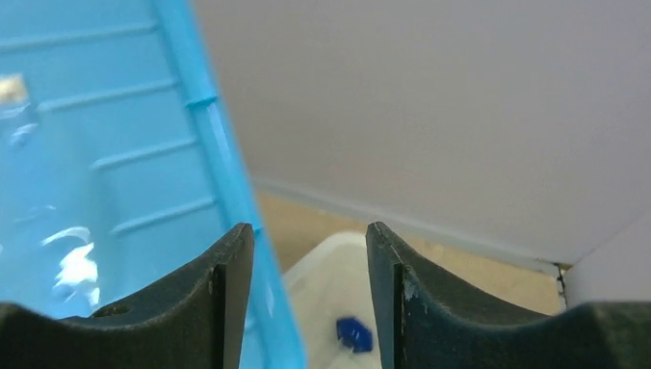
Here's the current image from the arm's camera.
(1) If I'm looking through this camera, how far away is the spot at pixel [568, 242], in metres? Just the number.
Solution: 0.696
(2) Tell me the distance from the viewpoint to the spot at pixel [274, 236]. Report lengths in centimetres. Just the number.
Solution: 64.4
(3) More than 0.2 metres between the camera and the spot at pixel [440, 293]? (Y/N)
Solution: N
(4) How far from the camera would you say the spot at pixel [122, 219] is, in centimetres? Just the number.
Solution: 24.8
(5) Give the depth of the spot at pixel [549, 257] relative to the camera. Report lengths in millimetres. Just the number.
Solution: 732
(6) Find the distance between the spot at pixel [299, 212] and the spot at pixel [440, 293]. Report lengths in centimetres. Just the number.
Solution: 60.5
